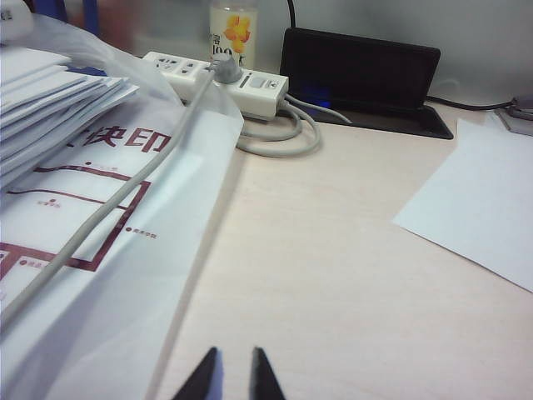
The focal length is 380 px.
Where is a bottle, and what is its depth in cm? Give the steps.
Pixel: (231, 17)
Opposite edges: (210, 34), (256, 34)
Apparent span = 256 - 210 = 46 px
True span ≈ 6.1 cm
Distance from the camera = focal length * true span / apparent span = 380 * 6.1 / 46 = 50.4 cm
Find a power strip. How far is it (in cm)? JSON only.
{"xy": [258, 93], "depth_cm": 45.3}
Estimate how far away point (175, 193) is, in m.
0.305
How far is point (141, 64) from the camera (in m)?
0.460
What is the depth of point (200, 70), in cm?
48.7
